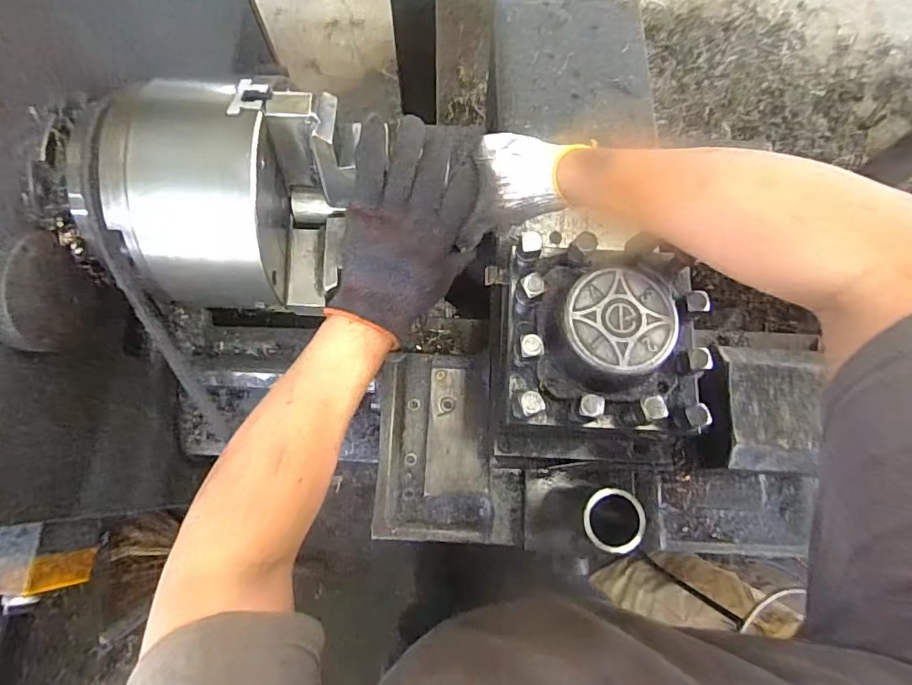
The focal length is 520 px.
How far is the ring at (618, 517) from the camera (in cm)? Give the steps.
Opposite edges: (614, 488), (614, 555)
Real size ~ 5.1 cm
Size in pixels = 555 - 488 = 67 px
Depth = focal length * real size / size in pixels = 520 * 5.1 / 67 = 39.6 cm
